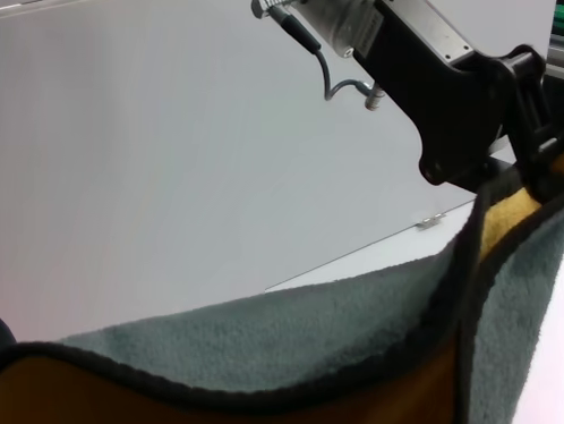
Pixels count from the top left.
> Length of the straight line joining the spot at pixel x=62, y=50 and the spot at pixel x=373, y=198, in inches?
17.7 inches.
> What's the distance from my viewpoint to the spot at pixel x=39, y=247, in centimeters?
67.7 centimeters.
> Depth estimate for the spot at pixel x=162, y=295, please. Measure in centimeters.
79.3 centimeters.
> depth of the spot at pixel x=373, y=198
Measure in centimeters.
90.2 centimeters.
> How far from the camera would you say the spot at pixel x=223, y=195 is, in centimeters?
76.9 centimeters.
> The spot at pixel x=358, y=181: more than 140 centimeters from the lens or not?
No.
